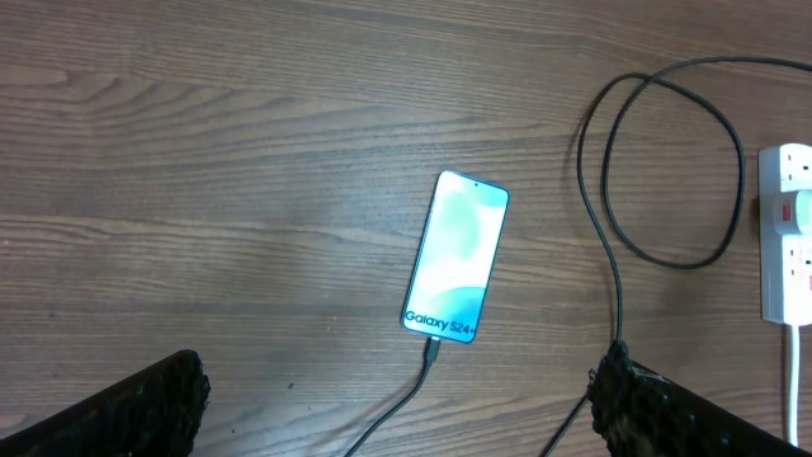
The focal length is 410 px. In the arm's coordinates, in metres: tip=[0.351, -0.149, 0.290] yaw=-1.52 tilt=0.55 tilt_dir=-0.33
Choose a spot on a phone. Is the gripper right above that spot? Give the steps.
Phone: pixel (470, 203)
Spot straight below the gripper: (334, 280)
Error right in the image ≈ 0.130 m
Error up in the image ≈ 0.075 m
Image right, in the arm's axes = (cos(yaw), sin(yaw)) = (cos(-1.52), sin(-1.52)) = (0.051, -0.999)
Image up, in the arm's axes = (-sin(yaw), cos(yaw)) = (0.999, 0.051)
Move = error right * image right + error up * image up = 0.130 * (0.051, -0.999) + 0.075 * (0.999, 0.051) = (0.082, -0.126) m
Goal = tip + move = (0.351, -0.149) + (0.082, -0.126) = (0.433, -0.275) m
Length of the move = sqrt(0.082^2 + (-0.126)^2) = 0.150 m
Lined up (within 0.02 m)? 0.150 >= 0.02, so no
